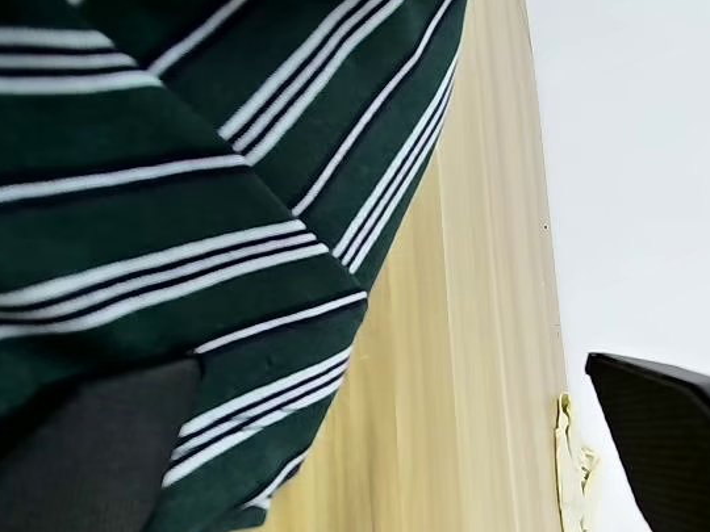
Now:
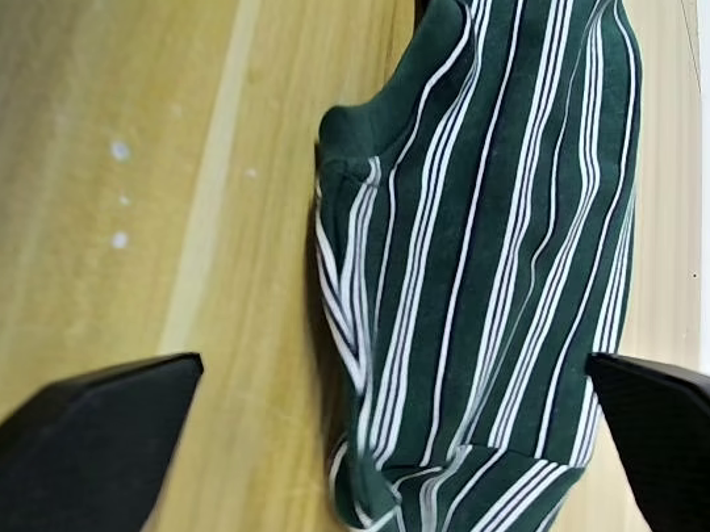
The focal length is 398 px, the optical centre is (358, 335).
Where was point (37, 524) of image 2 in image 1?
on the gripper
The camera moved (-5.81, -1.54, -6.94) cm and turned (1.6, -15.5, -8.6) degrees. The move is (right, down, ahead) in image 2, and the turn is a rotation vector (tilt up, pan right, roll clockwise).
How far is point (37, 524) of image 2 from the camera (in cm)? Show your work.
In image 1: it moves with the camera, so can't triangulate
Depth ~ 5.3 cm
